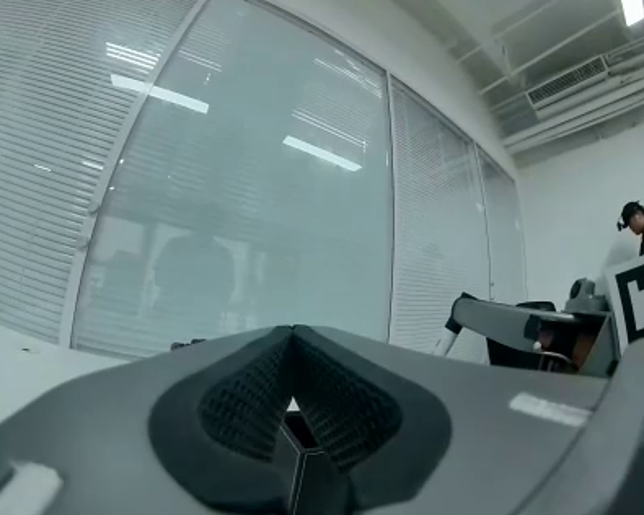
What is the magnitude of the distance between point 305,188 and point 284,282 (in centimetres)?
34.0

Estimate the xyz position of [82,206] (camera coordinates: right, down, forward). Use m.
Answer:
(-0.623, -0.104, 0.462)

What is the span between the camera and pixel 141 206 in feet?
1.82

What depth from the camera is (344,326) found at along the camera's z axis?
0.92 metres

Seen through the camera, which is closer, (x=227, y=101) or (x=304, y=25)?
(x=227, y=101)

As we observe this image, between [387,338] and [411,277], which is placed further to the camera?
[411,277]

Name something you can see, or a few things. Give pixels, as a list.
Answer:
- holder [313,483]
- distant person [641,228]

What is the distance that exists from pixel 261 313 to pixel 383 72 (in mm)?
1462

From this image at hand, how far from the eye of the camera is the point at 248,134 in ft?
2.40

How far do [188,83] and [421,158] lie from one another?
1230 millimetres

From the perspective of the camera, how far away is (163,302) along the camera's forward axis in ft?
1.95

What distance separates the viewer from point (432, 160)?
1.36 metres

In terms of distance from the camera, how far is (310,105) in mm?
880

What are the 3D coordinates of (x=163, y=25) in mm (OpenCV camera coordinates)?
(-582, -838, 539)

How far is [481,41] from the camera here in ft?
5.10

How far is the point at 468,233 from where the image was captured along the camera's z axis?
60.06 inches

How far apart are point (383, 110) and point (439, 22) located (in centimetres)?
168.8

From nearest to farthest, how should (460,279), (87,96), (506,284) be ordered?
(87,96) < (460,279) < (506,284)
